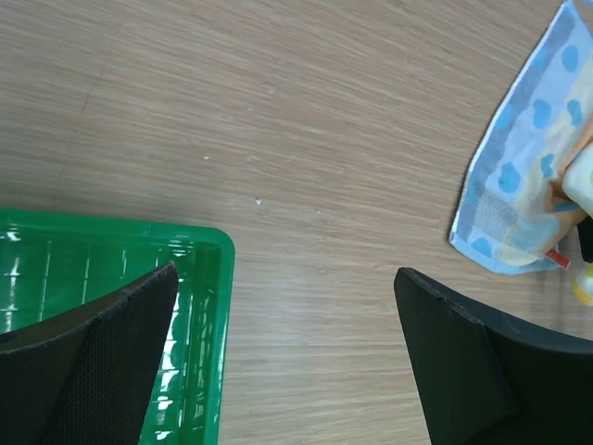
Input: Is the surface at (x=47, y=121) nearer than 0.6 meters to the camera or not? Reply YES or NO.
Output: YES
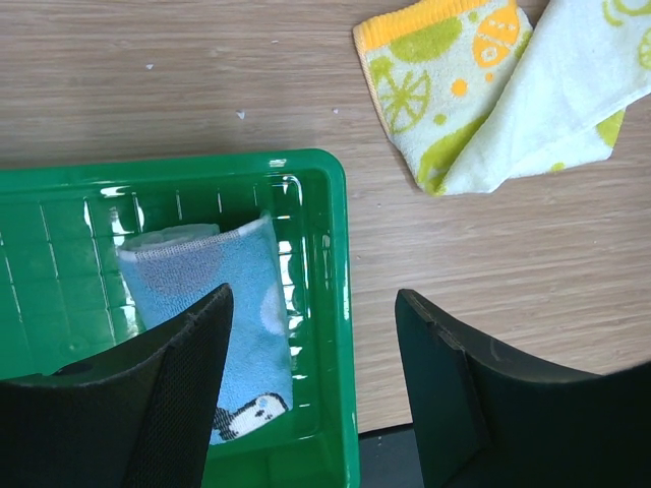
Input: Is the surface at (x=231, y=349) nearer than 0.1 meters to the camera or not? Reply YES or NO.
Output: NO
